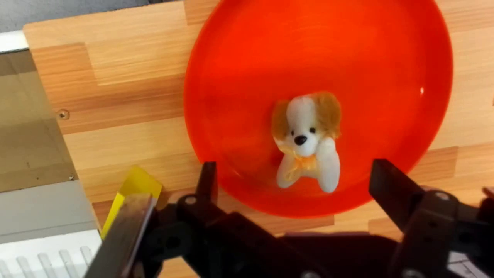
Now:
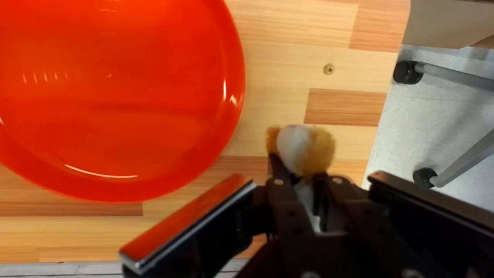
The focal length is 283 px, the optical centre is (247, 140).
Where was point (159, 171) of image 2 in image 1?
[357, 181]
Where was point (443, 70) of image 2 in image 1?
out of view
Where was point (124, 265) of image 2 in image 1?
on the gripper
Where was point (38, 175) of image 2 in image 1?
[260, 203]
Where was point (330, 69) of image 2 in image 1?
out of view
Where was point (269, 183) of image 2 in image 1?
on the gripper
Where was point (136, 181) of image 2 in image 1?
[337, 195]
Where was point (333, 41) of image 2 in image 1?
out of view
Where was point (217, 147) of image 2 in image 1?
[418, 149]
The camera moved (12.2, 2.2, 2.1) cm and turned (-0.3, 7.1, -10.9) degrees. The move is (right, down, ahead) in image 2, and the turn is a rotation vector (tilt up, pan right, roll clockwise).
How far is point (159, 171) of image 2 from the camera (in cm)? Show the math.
Same point in image 1: (357, 181)
Lens distortion: small
With the camera's turn undone = (357, 181) rotated by (0.3, -7.1, 10.9) degrees = (309, 194)
Disparity in x = 309 - 159 = 150 px
Pixels from centre = 309 - 247 = 62 px
Depth = (focal length × move right - pixels from centre × move ahead) / disparity = (283 × 12.2 - 62 × 2.1) / 150 = (3452.6 - 130.2) / 150 = 3322.4 / 150 = 22.1 cm
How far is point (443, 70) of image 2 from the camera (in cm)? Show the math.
Same point in image 1: out of view, so can't triangulate
Estimated depth ≈ 73.7 cm
